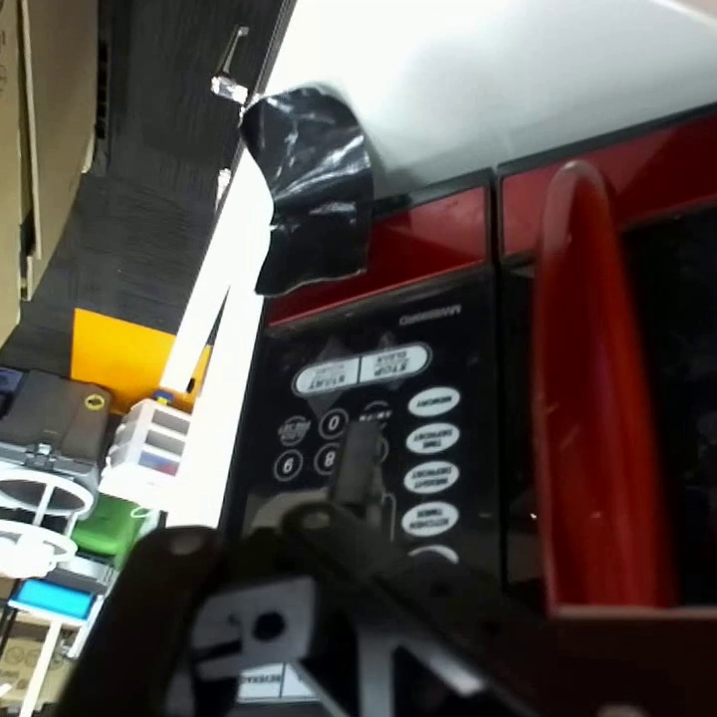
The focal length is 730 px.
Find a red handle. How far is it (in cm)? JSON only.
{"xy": [602, 516], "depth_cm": 16.0}
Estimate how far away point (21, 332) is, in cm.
203.7
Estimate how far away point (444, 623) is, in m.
0.085
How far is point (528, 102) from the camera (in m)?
0.273
